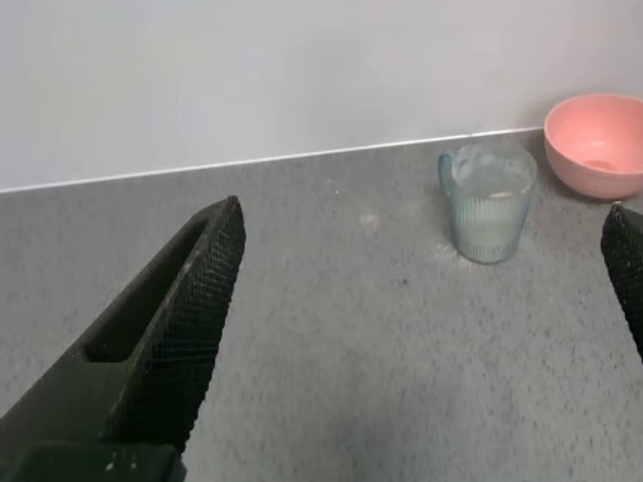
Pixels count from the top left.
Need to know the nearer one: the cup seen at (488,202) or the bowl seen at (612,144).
cup
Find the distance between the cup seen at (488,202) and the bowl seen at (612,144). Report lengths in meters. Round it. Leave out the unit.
0.24
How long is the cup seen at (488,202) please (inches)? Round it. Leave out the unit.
5
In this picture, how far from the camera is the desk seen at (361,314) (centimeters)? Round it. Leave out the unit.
50
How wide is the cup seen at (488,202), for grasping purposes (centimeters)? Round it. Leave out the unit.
8
